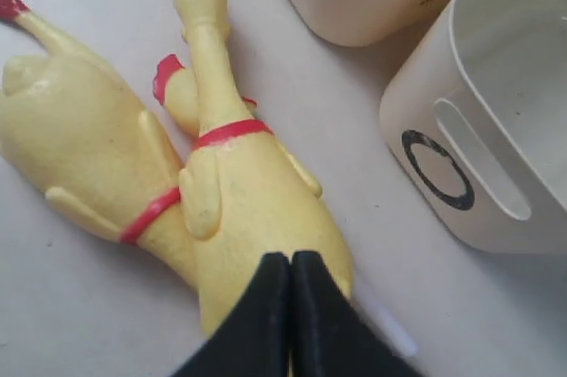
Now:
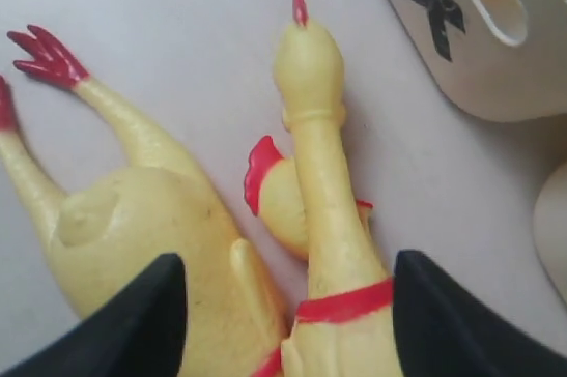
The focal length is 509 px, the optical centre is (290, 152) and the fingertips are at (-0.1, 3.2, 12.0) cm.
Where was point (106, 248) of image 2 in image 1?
[38, 92]
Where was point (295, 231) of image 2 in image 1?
[192, 112]
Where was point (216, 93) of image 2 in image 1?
[131, 26]
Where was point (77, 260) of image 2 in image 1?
[16, 103]
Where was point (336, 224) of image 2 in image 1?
[217, 85]
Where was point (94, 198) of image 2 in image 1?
[30, 60]
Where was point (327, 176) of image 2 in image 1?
[212, 59]
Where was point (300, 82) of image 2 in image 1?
out of view
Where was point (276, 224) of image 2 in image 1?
[178, 111]
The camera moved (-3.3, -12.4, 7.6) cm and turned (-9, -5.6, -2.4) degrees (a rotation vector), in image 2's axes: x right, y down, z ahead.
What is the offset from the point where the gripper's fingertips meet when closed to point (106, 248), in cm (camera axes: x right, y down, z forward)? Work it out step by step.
Match in image 1: (38, 92)
Lens distortion: small
Without the rotation = (38, 92) rotated by (9, 5.6, 2.4) degrees = (95, 4)
Disparity in y = 4 - 248 = -244 px
Pixels from centre = 4 - 152 = -148 px
Depth = (focal length * move down - pixels from centre * move ahead) / disparity = (509 * (-12.4) - (-148) * 7.6) / (-244) = (-6311.6 - (-1124.8)) / (-244) = -5186.8 / (-244) = 21.3 cm
Right of the camera = (x - centre x) * depth / focal length = (106 - 290) * 21.3 / 509 = -7.7 cm
Down from the camera = (y - centre y) * depth / focal length = (248 - 152) * 21.3 / 509 = 4.0 cm
From the fingertips = (right, down, depth) - fingertips = (-7.7, 4.0, 21.3) - (-0.1, 3.2, 12.0) = (-7.6, 0.8, 9.3) cm
Between the fingers? no
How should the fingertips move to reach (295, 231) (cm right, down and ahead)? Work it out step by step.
Match in image 1: (192, 112)
Lens distortion: small
Without the rotation = (192, 112) rotated by (9, 5.6, 2.4) degrees = (245, 28)
Disparity in y = 28 - 231 = -203 px
Pixels from centre = 28 - 152 = -124 px
Depth = (focal length * move down - pixels from centre * move ahead) / disparity = (509 * (-12.4) - (-124) * 7.6) / (-203) = (-6311.6 - (-942.4)) / (-203) = -5369.2 / (-203) = 26.4 cm
Right of the camera = (x - centre x) * depth / focal length = (295 - 290) * 26.4 / 509 = 0.3 cm
Down from the camera = (y - centre y) * depth / focal length = (231 - 152) * 26.4 / 509 = 4.1 cm
From the fingertips = (right, down, depth) - fingertips = (0.3, 4.1, 26.4) - (-0.1, 3.2, 12.0) = (0.4, 0.9, 14.4) cm
Between the fingers? no
